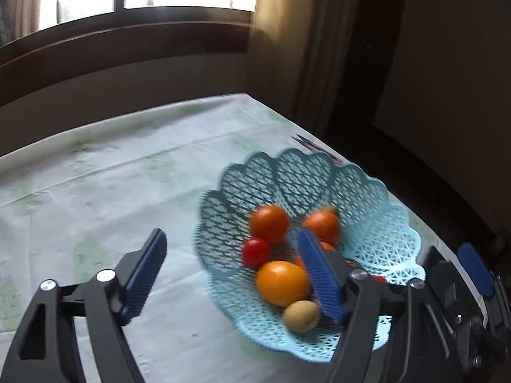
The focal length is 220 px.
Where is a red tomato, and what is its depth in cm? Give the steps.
Location: (255, 253)
Edge pixels: (241, 253), (270, 253)
Apparent span = 270 − 241 = 29 px
Physical span ≈ 2.4 cm
Distance from the camera = focal length × physical span / apparent span = 220 × 2.4 / 29 = 18.2 cm
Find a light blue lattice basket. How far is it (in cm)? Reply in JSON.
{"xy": [295, 181], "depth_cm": 24.5}
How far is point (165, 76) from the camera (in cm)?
62.7
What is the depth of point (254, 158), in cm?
22.6
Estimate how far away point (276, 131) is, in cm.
38.7
